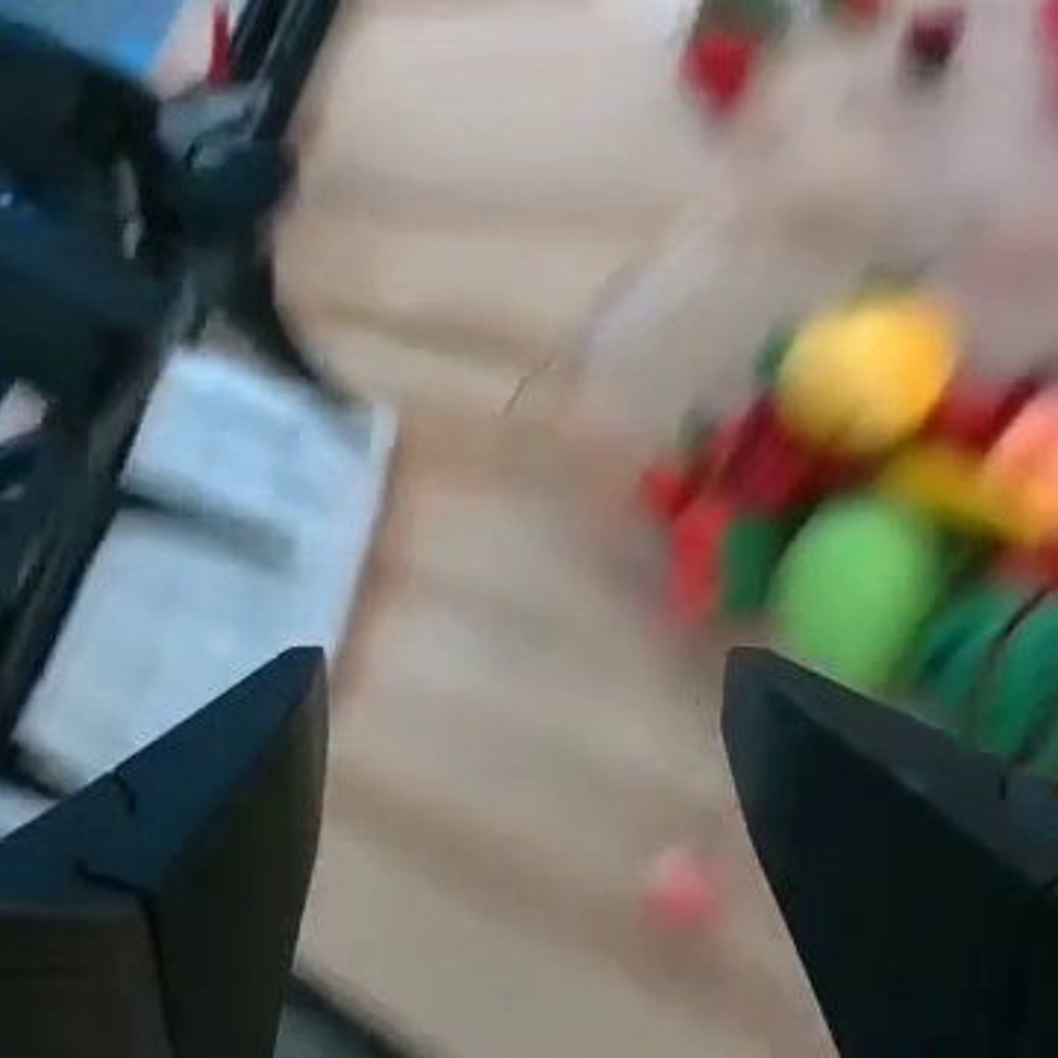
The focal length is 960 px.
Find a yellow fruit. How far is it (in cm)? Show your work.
Pixel: (865, 371)
Endpoints: (780, 373), (953, 373)
Apparent size = 953 - 780 = 173 px
Physical size ≈ 5.4 cm
Distance = focal length · physical size / apparent size = 960 · 5.4 / 173 = 30.0 cm
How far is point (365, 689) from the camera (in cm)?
45.9
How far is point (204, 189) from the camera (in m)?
0.32
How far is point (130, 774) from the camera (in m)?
0.07
